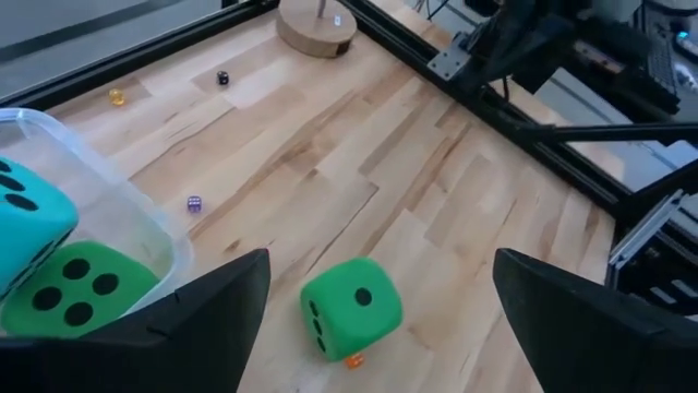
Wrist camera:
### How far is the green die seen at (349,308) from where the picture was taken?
0.323 meters.

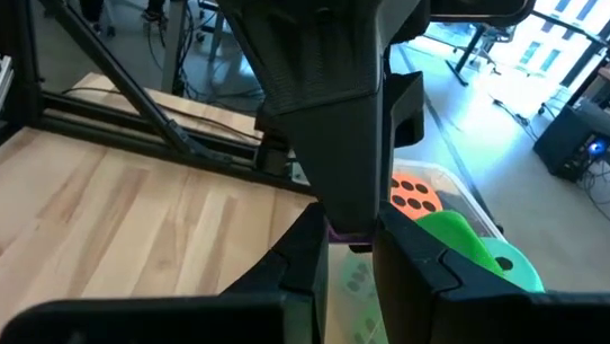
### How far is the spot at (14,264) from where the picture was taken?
0.390 meters.

